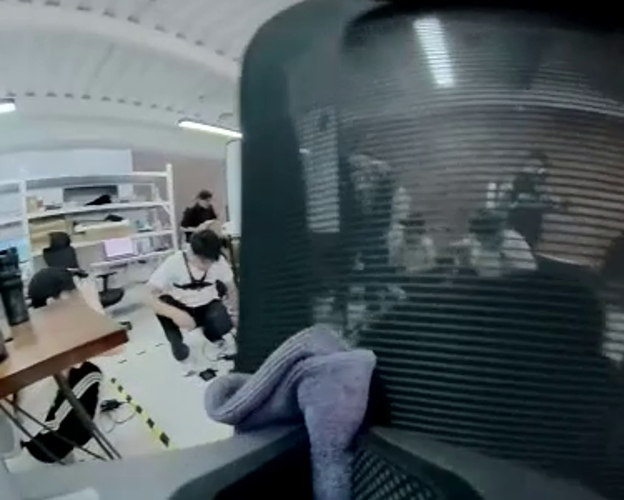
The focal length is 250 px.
Query: Range to the cloth at pixel (316, 492)?
Result: The cloth at pixel (316, 492) lies at roughly 6.8 cm from the camera.
Query: Which is the closer of the two, the spot at pixel (316, 359) or the spot at pixel (403, 499)?
Result: The nearer to the camera, of the spot at pixel (316, 359) and the spot at pixel (403, 499), is the spot at pixel (403, 499).
Query: Tell me the distance from the viewpoint to the spot at pixel (315, 364).
Result: By my estimate, the spot at pixel (315, 364) is 8.7 cm from the camera.
Query: the depth at the spot at pixel (262, 390)?
Result: The z-distance from the camera to the spot at pixel (262, 390) is 8.7 cm.
Query: What is the true 3D distance from the spot at pixel (340, 482) to the cloth at pixel (316, 492)?
Result: The spot at pixel (340, 482) and the cloth at pixel (316, 492) sit about 1.1 cm from each other.
Query: the depth at the spot at pixel (345, 365)?
Result: The estimated depth of the spot at pixel (345, 365) from the camera is 8.6 cm.
Query: So how far away from us is the spot at pixel (340, 482) in this picture?
Result: The distance between the lens and the spot at pixel (340, 482) is 6.8 cm.
Query: How far away from the viewer does the spot at pixel (350, 485) sit?
Result: From the viewpoint of this photo, the spot at pixel (350, 485) is 6.8 cm away.
